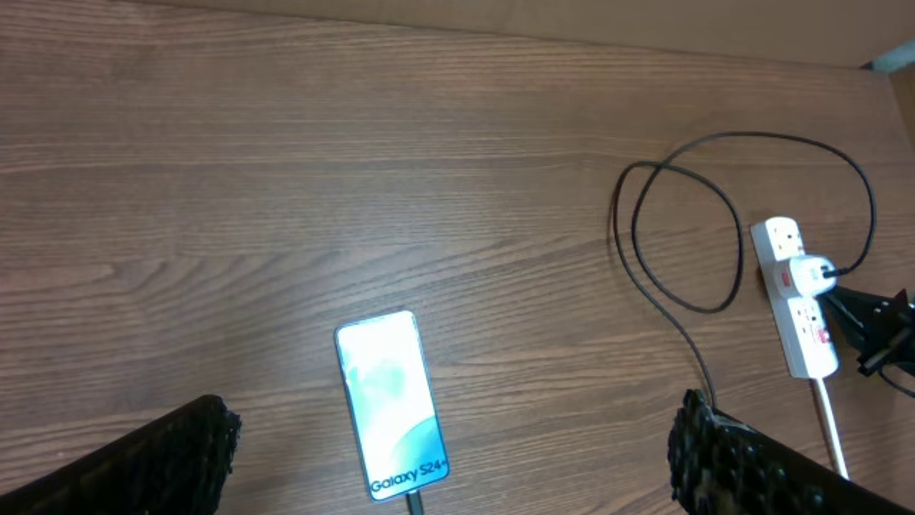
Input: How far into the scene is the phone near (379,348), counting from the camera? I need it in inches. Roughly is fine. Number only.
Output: 17
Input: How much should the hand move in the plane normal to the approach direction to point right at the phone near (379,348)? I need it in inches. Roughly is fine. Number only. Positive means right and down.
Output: (-3, 8)
